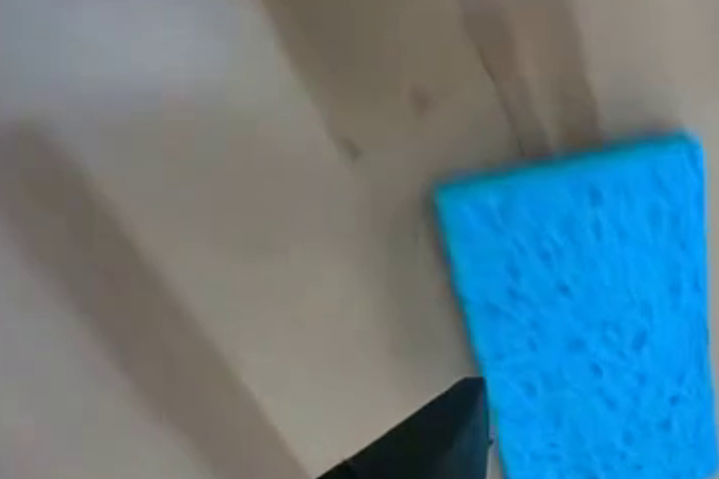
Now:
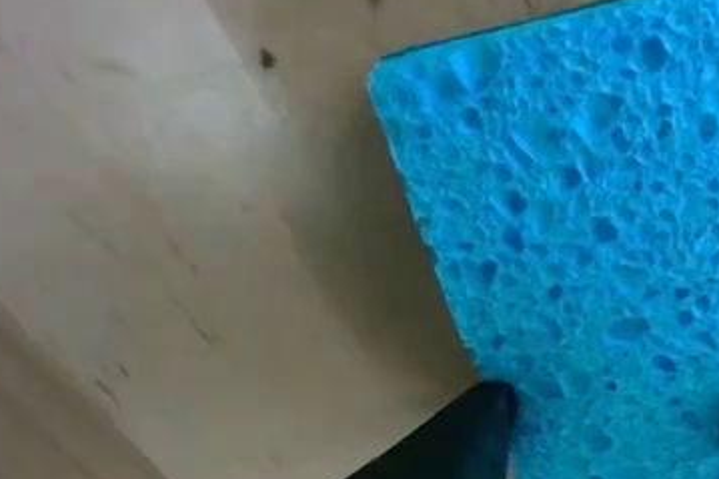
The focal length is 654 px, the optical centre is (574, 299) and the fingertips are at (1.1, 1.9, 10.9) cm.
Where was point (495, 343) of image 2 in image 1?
[499, 357]
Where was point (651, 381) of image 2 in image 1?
[587, 379]
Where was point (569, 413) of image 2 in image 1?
[538, 400]
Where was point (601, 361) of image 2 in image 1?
[558, 367]
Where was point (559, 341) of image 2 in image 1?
[535, 355]
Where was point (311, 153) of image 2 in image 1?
[379, 224]
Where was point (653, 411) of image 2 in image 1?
[587, 398]
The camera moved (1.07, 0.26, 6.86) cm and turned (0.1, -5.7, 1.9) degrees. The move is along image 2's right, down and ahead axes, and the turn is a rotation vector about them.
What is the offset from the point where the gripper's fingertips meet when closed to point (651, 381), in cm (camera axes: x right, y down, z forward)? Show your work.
Match in image 1: (587, 379)
Lens distortion: small
With the camera's turn undone = (587, 379) rotated by (-0.1, 5.7, -1.9) degrees = (655, 379)
Disparity in x = 655 - 651 = 4 px, too small to triangulate
Depth by eye ≈ 9.8 cm
Right of the camera = (x - centre x) · depth / focal length = (651 - 574) · 9.8 / 654 = 1.2 cm
Down from the camera = (y - centre y) · depth / focal length = (381 - 299) · 9.8 / 654 = 1.2 cm
From the fingertips = (right, down, depth) - fingertips = (1.2, 1.2, 9.8) - (1.1, 1.9, 10.9) = (0.1, -0.7, -1.1) cm
If I closed now, would that point be between the fingertips? yes
